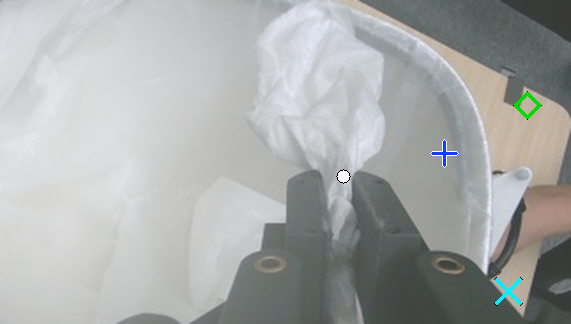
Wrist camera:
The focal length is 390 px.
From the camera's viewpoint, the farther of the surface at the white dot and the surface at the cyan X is the surface at the cyan X.
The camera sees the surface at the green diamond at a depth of 18.8in.
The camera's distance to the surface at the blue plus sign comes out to 7.2in.
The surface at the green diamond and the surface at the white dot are 19.1in apart.
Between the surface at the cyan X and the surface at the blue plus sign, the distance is 11.4in.
